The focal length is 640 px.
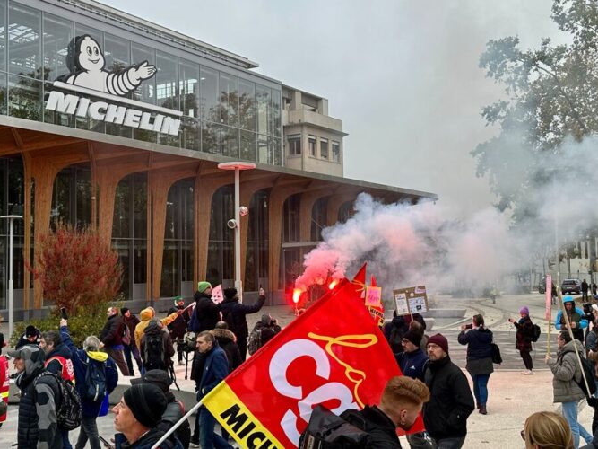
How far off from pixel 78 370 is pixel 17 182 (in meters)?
25.8

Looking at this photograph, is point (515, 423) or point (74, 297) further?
point (74, 297)

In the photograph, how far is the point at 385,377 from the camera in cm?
455

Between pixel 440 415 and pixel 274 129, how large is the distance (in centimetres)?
3967

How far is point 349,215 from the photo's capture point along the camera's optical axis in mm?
49227

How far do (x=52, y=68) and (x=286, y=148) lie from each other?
29933 mm

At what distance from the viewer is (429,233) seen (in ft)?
94.0

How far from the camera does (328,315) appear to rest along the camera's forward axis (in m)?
4.47

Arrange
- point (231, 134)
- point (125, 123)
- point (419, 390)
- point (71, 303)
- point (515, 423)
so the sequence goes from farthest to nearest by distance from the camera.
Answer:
point (231, 134) → point (125, 123) → point (71, 303) → point (515, 423) → point (419, 390)

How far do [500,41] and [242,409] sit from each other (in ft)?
119

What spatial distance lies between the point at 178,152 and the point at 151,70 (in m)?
5.52

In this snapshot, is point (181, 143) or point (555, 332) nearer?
point (555, 332)

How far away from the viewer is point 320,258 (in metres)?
30.3

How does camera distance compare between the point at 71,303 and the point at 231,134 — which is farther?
the point at 231,134

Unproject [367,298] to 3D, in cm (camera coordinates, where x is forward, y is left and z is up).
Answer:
(1456, -155, -168)

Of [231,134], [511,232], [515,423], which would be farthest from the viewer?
[231,134]

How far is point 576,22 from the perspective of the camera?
3559 cm

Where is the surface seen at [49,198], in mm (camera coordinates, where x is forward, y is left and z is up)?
(31296, 12149, 1290)

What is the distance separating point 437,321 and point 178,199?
16982 mm

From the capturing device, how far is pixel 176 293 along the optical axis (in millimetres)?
37390

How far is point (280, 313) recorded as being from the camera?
36664 mm

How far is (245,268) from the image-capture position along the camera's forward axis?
41.9 m

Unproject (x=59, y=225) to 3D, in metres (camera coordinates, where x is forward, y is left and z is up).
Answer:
(29.88, 11.14, -0.06)
